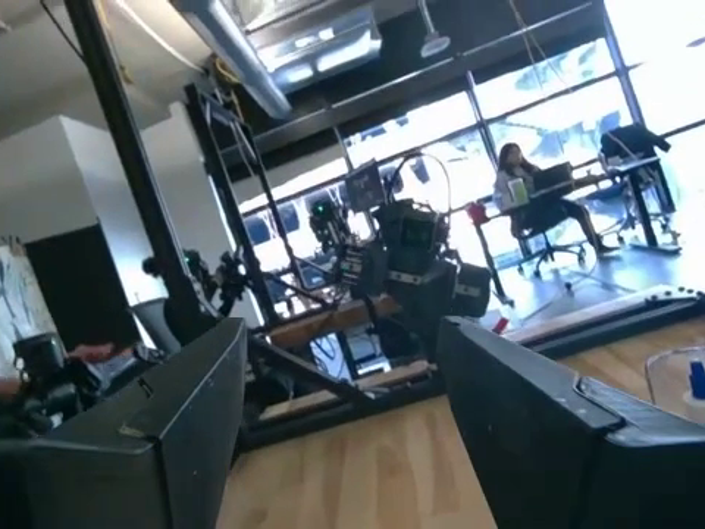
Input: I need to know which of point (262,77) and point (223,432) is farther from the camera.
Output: point (262,77)
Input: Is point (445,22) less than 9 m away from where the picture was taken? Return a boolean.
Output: True
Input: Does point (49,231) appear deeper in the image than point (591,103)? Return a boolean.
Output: False
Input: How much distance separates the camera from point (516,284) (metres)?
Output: 4.06
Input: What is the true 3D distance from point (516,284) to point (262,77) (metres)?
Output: 2.63
